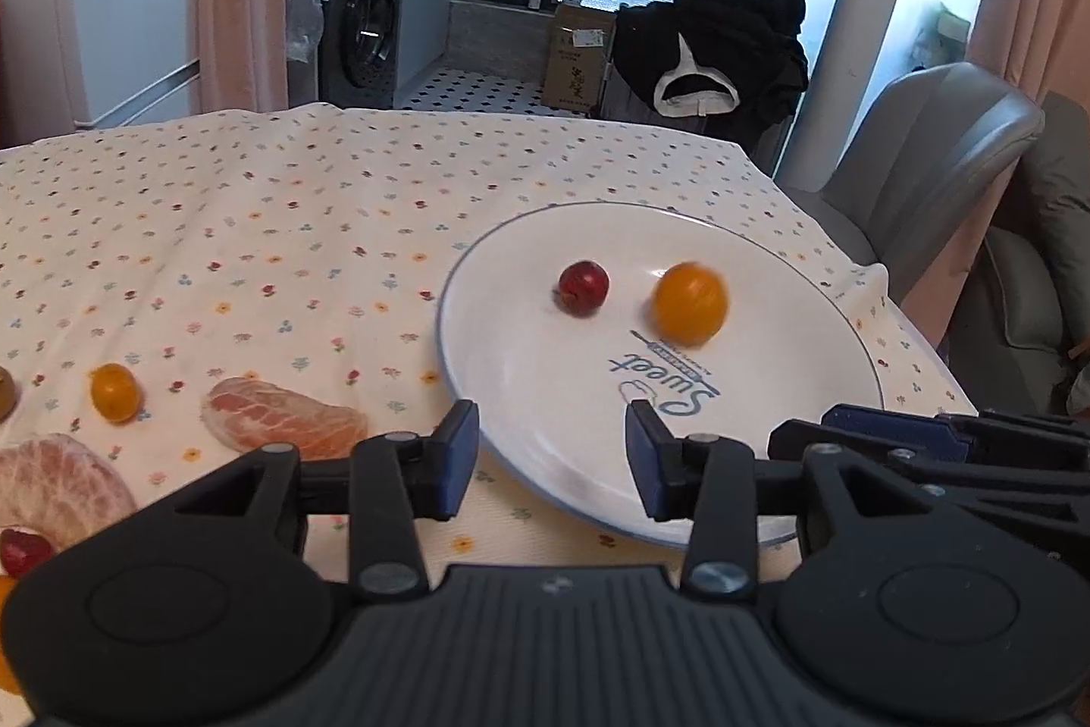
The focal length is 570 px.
Looking at the small red fruit at [583, 287], how wide is it?
approximately 0.025 metres
Please report the distance between the lens and the white plate at [549, 380].
approximately 0.247 metres
In three-dimensional space, how far apart are the small red fruit at [583, 287] and the white plate at [549, 380]?
approximately 0.050 metres
